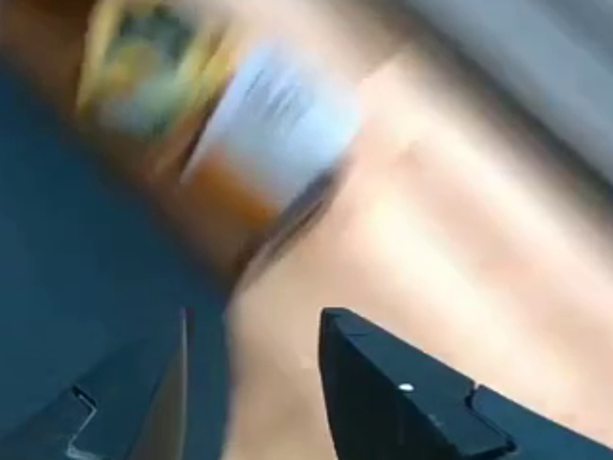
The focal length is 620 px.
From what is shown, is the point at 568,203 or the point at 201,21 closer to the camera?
the point at 201,21

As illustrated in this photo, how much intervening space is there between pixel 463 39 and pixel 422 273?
166mm

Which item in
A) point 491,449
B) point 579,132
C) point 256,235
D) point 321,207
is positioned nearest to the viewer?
point 491,449

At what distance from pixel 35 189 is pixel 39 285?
0.058 meters

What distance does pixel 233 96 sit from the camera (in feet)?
1.085

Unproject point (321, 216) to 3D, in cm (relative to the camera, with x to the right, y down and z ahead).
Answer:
(0.7, -0.8, 37.3)

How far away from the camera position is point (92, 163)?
35.6 centimetres

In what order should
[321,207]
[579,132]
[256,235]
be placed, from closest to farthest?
[256,235] → [321,207] → [579,132]

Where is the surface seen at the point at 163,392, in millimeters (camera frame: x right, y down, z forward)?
(-17, 19, 72)

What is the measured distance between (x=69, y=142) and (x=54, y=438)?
12.98 inches

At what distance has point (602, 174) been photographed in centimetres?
42.2

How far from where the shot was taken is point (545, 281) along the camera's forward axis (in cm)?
38.7

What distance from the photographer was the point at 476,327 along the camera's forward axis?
36.8 cm

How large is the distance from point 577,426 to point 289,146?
0.712ft

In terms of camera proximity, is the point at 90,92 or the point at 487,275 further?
the point at 487,275

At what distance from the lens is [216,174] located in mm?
339

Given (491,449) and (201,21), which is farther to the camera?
(201,21)

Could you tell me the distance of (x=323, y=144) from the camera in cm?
31.9

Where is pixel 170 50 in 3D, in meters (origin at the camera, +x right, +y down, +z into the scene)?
(-0.076, -0.100, 0.341)

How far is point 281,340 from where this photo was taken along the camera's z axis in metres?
0.342

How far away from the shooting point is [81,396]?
0.224 feet

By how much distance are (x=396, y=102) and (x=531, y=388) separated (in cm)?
18.8

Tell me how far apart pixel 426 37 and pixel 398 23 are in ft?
0.069
